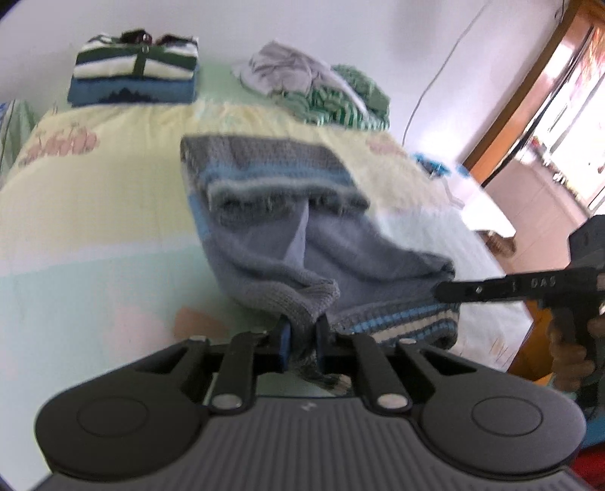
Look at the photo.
For the log: distance between the green striped garment at column 333, row 94 and the bed sheet at column 95, row 211?

501 mm

Which of the grey knitted sweater at column 287, row 233 or the green striped garment at column 333, row 94 is the shorter distance from the camera?

The grey knitted sweater

Taking the bed sheet at column 95, row 211 as the closer one, how much farther is pixel column 290, row 60?

296 mm

Distance of pixel column 450, row 188 from the lens?

976 mm

Straight-line distance, the grey knitted sweater at column 287, row 233 to pixel column 296, row 295?

120 mm

